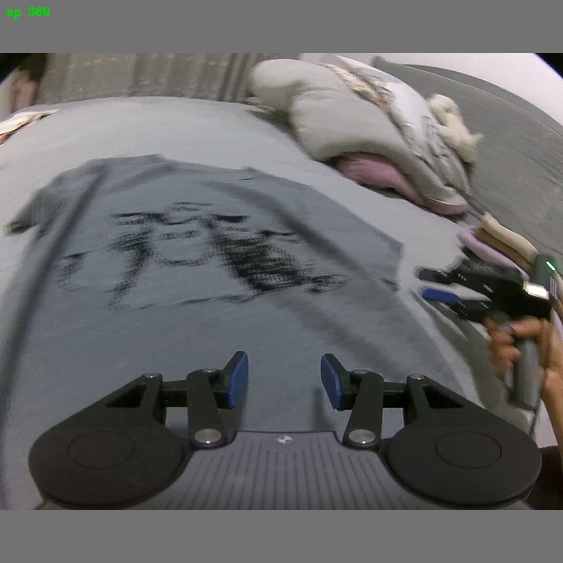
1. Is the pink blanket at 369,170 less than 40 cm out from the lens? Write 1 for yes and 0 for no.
0
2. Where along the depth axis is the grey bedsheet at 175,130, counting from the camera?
52.8 cm.
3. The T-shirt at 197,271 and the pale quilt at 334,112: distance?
62.3 cm.
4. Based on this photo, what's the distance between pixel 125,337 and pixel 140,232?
12.5 cm.
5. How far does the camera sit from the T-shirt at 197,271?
22.4 cm.
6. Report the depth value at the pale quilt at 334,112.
56.8 cm.
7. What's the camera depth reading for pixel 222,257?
24.6 cm.
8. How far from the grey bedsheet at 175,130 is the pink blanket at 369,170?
50.3 cm.
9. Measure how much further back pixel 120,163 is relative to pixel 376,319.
6.0 cm.
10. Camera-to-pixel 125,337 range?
16.1 cm.
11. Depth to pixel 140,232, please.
23.5 cm.
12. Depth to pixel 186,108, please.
77.8 cm.
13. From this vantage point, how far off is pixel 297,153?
63.9 cm.
